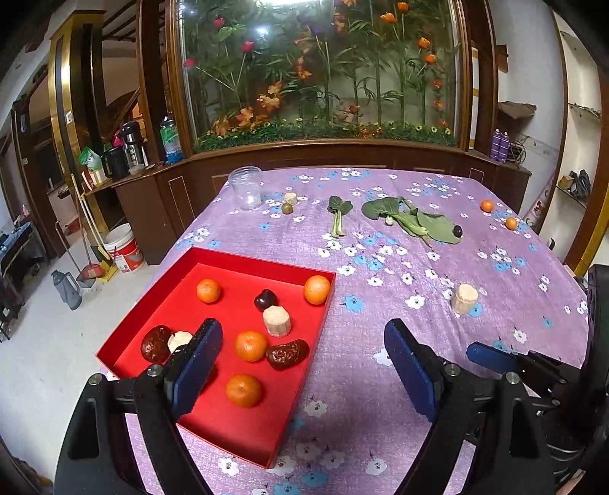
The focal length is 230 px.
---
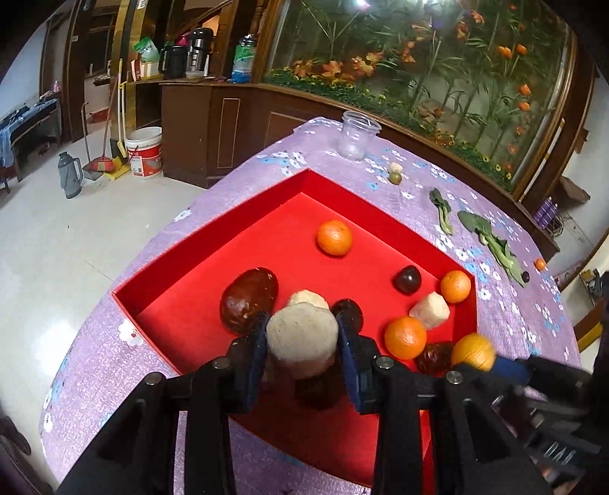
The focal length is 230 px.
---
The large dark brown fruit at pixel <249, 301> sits 133 mm from the camera.
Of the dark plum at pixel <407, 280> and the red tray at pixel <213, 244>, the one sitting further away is the dark plum.
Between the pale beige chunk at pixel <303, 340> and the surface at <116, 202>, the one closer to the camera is the pale beige chunk at pixel <303, 340>.
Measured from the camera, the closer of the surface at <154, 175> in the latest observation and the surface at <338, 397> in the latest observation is the surface at <338, 397> in the latest observation.
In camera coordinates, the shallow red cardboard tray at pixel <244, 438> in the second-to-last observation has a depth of 163 mm.
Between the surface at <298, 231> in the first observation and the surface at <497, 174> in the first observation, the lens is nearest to the surface at <298, 231> in the first observation.
